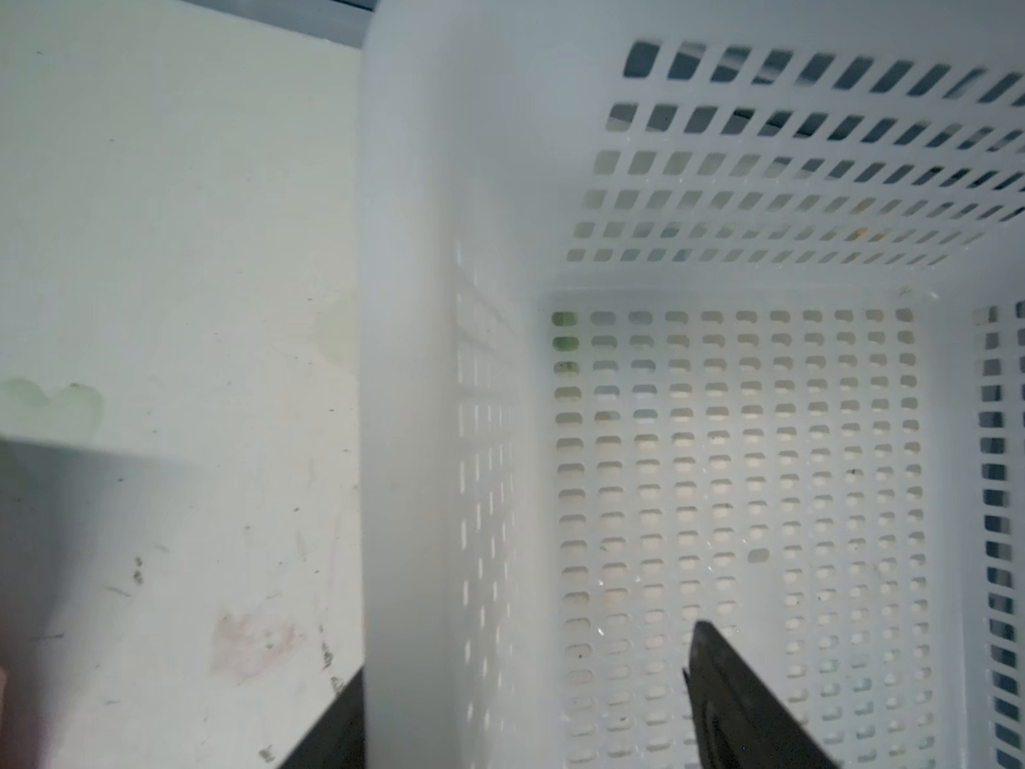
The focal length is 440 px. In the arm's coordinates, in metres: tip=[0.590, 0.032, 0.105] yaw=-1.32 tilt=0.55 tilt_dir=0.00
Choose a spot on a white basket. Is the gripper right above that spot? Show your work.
White basket: at (758, 238)
Spot straight below the gripper: (511, 547)
Gap right in the image ≈ 0.087 m
Gap up in the image ≈ 0.108 m
Image right, in the arm's axes = (cos(yaw), sin(yaw)) = (cos(-1.32), sin(-1.32)) = (0.248, -0.969)
Image up, in the arm's axes = (-sin(yaw), cos(yaw)) = (0.969, 0.248)
Move = gap right × image right + gap up × image up = 0.087 × (0.248, -0.969) + 0.108 × (0.969, 0.248) = (0.126, -0.058) m
Goal = tip + move = (0.590, 0.032) + (0.126, -0.058) = (0.716, -0.026) m
Length of the move = √(0.126² + (-0.058)²) = 0.139 m
Lined up (within 0.02 m)? 0.139 ≥ 0.02, so no
